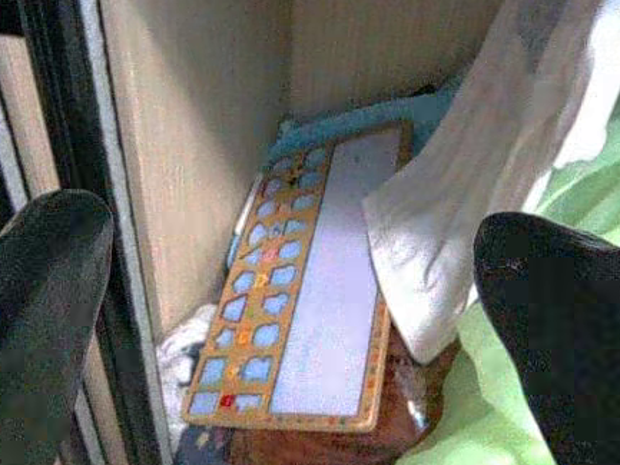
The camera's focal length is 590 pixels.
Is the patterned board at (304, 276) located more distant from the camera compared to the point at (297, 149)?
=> nope
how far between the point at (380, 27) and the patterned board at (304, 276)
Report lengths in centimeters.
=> That's roughly 32.6 centimeters.
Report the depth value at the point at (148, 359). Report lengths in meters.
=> I'd say 0.435 meters.
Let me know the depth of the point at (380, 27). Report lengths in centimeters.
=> The camera is 71.0 centimeters from the point at (380, 27).
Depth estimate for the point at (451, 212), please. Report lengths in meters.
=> I'd estimate 0.551 meters.
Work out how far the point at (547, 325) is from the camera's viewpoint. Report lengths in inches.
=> 3.3 inches.
